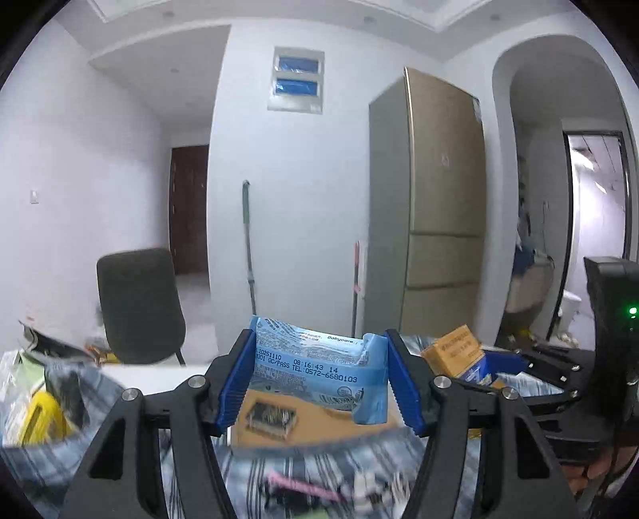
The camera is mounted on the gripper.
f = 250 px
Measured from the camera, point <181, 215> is 11.5 ft away.
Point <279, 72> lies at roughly 3.7 ft from the camera.
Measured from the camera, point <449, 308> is 3.8 ft away.
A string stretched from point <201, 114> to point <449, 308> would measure 12.2 ft.
